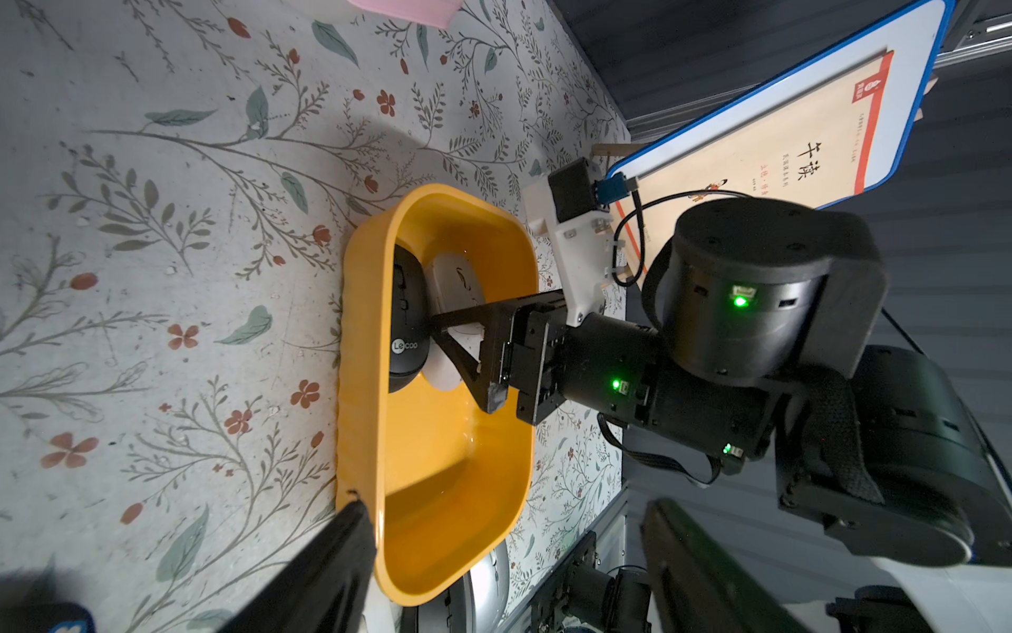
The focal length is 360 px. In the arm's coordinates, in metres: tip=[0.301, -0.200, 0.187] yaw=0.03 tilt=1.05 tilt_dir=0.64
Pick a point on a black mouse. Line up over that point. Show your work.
Black mouse: at (409, 306)
Spot straight below the gripper: (248, 426)
Gap right in the picture ≈ 0.077 m
Gap up in the picture ≈ 0.064 m
Picture right, in the arm's axes = (cos(yaw), sin(yaw)) = (cos(0.03), sin(0.03)) = (1.000, 0.030)
Picture up, in the arm's axes = (-sin(yaw), cos(yaw)) = (-0.030, 1.000)
Move = gap right × picture right + gap up × picture up = 0.077 × (1.000, 0.030) + 0.064 × (-0.030, 1.000) = (0.075, 0.066) m
Goal = tip + move = (0.301, -0.200) + (0.075, 0.066) = (0.376, -0.134) m
Distance to move = √(0.075² + 0.066²) = 0.100 m
Lined up before moving (within 0.02 m)? 0.100 ≥ 0.02, so no
